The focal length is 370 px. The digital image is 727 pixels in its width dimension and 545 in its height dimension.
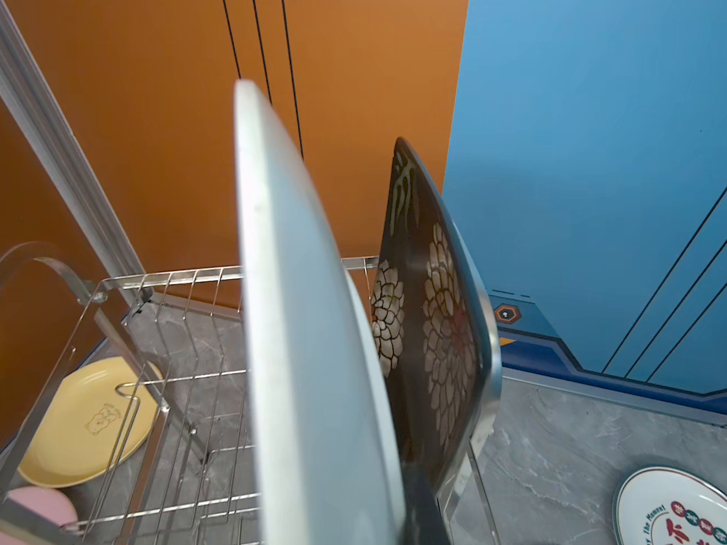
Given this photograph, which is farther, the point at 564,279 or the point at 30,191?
the point at 30,191

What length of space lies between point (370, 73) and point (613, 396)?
0.62m

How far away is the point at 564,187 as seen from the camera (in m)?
0.46

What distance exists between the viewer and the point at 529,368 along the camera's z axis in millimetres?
670

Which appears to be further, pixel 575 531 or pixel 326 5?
pixel 575 531

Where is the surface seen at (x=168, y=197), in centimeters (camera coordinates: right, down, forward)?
(-33.3, -12.1, 65.6)

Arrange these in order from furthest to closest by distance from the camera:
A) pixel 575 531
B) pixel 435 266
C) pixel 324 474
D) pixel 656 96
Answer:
pixel 575 531, pixel 656 96, pixel 435 266, pixel 324 474

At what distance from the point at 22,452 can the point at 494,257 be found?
534 mm

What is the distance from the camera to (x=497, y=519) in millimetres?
500

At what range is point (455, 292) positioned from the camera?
17.6 centimetres

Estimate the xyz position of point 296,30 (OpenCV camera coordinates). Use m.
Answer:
(-0.076, -0.260, 0.431)

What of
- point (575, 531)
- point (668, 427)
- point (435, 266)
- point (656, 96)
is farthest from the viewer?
point (668, 427)

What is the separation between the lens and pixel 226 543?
49.4 centimetres

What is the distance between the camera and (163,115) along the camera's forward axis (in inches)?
21.75

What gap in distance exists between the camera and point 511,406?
613 mm

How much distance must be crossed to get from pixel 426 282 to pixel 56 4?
0.59m

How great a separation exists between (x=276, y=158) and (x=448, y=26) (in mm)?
385

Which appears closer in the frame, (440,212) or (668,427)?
(440,212)

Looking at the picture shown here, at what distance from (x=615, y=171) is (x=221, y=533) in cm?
65.9

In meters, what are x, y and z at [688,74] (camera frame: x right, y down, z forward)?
(0.324, -0.184, 0.353)

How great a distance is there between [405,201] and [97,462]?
0.60 m

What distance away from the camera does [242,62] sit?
0.47 metres

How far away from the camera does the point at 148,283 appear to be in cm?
36.5
